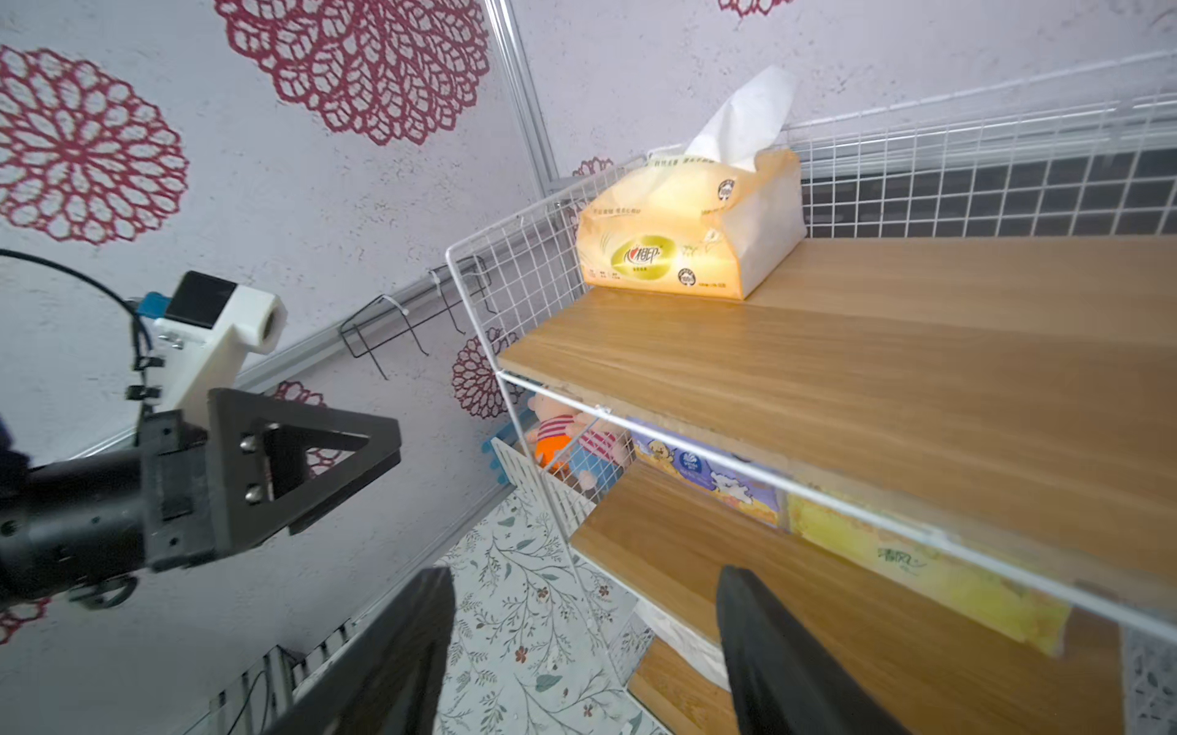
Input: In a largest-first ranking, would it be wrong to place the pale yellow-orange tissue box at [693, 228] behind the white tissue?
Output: Yes
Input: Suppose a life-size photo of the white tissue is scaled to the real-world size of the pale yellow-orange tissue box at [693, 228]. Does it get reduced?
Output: No
